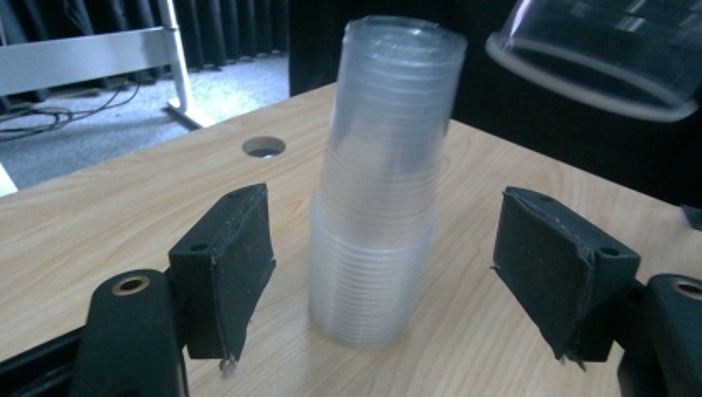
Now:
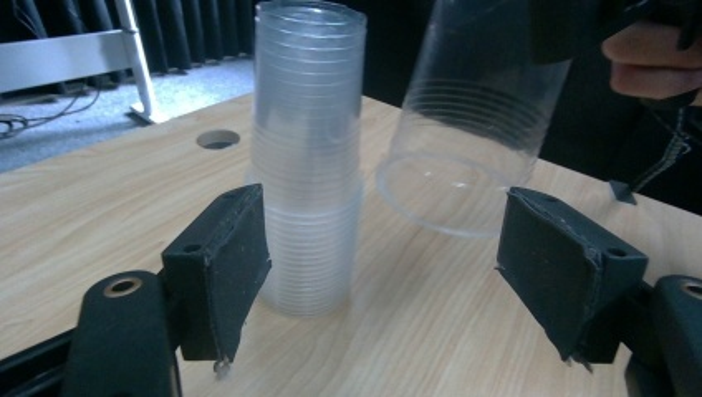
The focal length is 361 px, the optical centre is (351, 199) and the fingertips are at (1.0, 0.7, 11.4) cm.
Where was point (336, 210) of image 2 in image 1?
[408, 247]
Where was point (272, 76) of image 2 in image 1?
[354, 103]
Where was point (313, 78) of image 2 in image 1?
[399, 108]
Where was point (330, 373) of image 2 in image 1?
out of view
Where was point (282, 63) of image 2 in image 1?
[367, 90]
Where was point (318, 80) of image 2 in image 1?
[404, 111]
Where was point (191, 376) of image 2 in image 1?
out of view
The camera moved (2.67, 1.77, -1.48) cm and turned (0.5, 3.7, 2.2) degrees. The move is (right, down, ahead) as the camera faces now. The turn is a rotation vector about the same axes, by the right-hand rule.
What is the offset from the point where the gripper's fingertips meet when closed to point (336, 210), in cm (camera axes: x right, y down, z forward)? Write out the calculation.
Same point in image 1: (408, 247)
Lens distortion: small
With the camera's turn undone = (408, 247) rotated by (-0.5, -3.7, -2.2) degrees = (386, 248)
Disparity in x = 386 - 336 = 50 px
Pixels from centre = 386 - 351 = 35 px
Depth = (focal length * move right - pixels from centre * move ahead) / disparity = (361 * 2.67 - 35 * (-1.48)) / 50 = (963.87 - (-51.8)) / 50 = 1015.67 / 50 = 20.3 cm
Right of the camera = (x - centre x) * depth / focal length = (336 - 351) * 20.3 / 361 = -0.8 cm
Down from the camera = (y - centre y) * depth / focal length = (210 - 199) * 20.3 / 361 = 0.6 cm
From the fingertips = (right, down, depth) - fingertips = (-0.8, 0.6, 20.3) - (1.0, 0.7, 11.4) = (-1.8, -0.1, 8.9) cm
Between the fingers? no
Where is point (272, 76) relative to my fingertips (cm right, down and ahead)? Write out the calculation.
Same point in image 1: (354, 103)
Lens distortion: small
With the camera's turn undone = (354, 103) rotated by (-0.5, -3.7, -2.2) degrees = (327, 107)
Disparity in x = 327 - 272 = 55 px
Pixels from centre = 327 - 351 = -24 px
Depth = (focal length * move right - pixels from centre * move ahead) / disparity = (361 * 2.67 - (-24) * (-1.48)) / 55 = (963.87 - 35.52) / 55 = 928.35 / 55 = 16.9 cm
Right of the camera = (x - centre x) * depth / focal length = (272 - 351) * 16.9 / 361 = -3.7 cm
Down from the camera = (y - centre y) * depth / focal length = (76 - 199) * 16.9 / 361 = -5.8 cm
From the fingertips = (right, down, depth) - fingertips = (-3.7, -5.8, 16.9) - (1.0, 0.7, 11.4) = (-4.7, -6.5, 5.5) cm
Between the fingers? no
